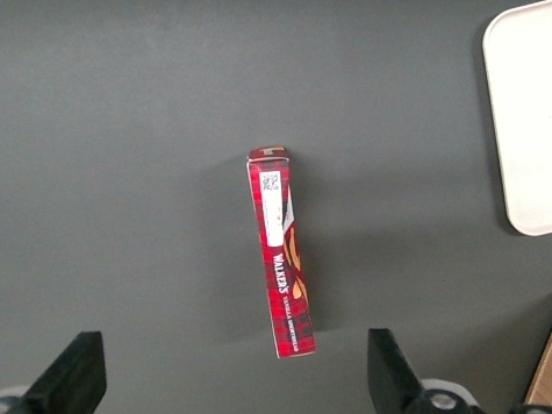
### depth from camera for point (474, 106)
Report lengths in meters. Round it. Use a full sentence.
The distance between the lens and point (474, 106) is 0.52 meters.

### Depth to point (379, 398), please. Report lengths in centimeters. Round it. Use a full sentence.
Seen from the camera, point (379, 398) lies at a depth of 14 centimeters.

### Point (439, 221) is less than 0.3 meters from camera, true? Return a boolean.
False

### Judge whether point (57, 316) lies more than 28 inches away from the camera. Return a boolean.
False

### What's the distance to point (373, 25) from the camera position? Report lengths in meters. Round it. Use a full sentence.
Looking through the camera, point (373, 25) is about 0.50 meters away.

